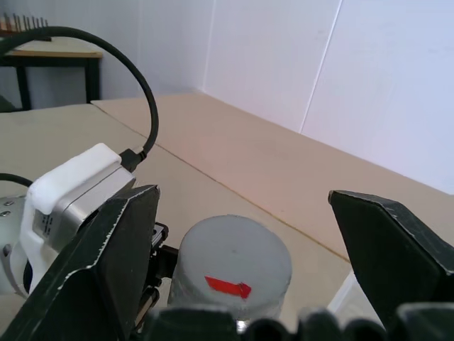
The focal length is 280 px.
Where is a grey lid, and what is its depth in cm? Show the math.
Position in the image: (230, 249)
Endpoints: (180, 248), (289, 279)
Apparent size = sqrt((289 - 180)**2 + (279 - 248)**2) = 113 px
True size ~ 5.0 cm
Depth = focal length * true size / apparent size = 280 * 5.0 / 113 = 12.4 cm
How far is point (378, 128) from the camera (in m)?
0.648
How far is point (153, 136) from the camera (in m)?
0.205
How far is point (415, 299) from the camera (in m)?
0.062
